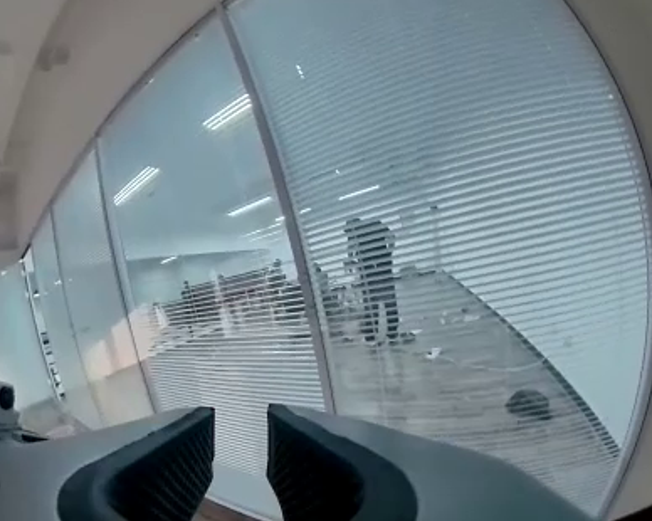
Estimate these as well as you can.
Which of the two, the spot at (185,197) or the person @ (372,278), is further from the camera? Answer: the spot at (185,197)
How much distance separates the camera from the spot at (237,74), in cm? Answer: around 81 cm
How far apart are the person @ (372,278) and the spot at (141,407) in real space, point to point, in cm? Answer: around 156 cm
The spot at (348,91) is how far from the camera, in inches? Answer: around 29 in
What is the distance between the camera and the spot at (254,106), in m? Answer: around 0.81 m
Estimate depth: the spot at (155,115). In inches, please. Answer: around 37 in
